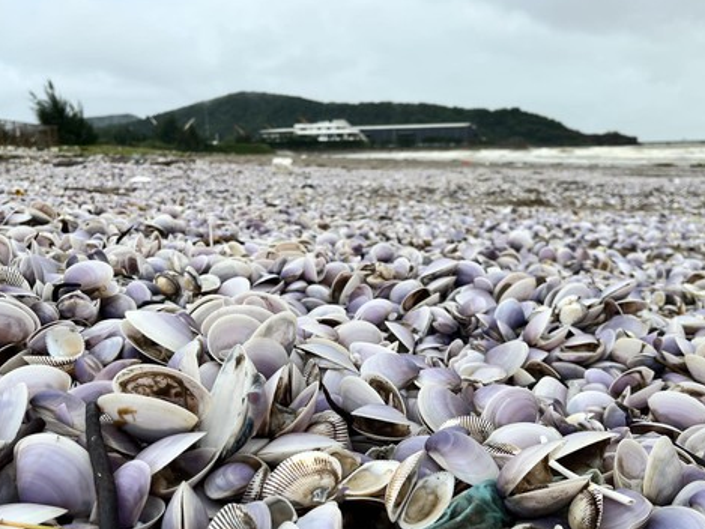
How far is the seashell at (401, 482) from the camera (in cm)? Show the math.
Opposite edges: (423, 451), (390, 521)
Actual span ~ 3.8 cm
Apparent span = sqrt((423 - 390)**2 + (521 - 451)**2) = 77 px
Focal length ~ 730 px
Depth = focal length * actual span / apparent span = 730 * 3.8 / 77 = 36.0 cm
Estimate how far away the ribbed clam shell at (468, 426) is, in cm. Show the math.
Opposite edges: (443, 422), (488, 438)
Actual span ~ 3.0 cm
Apparent span = sqrt((488 - 443)**2 + (438 - 422)**2) = 48 px
Depth = focal length * actual span / apparent span = 730 * 3.0 / 48 = 45.6 cm
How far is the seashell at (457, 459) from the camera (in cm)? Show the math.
Opposite edges: (430, 434), (495, 479)
Actual span ~ 4.1 cm
Apparent span = sqrt((495 - 430)**2 + (479 - 434)**2) = 79 px
Depth = focal length * actual span / apparent span = 730 * 4.1 / 79 = 37.9 cm
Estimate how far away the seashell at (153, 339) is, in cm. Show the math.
Opposite edges: (124, 335), (195, 335)
Actual span ~ 4.7 cm
Apparent span = 195 - 124 = 71 px
Depth = focal length * actual span / apparent span = 730 * 4.7 / 71 = 48.3 cm
